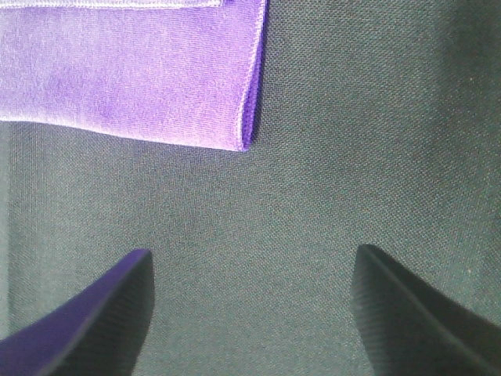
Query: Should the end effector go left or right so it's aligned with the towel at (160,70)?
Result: Left
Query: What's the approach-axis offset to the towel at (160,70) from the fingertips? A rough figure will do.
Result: Around 0.16 meters
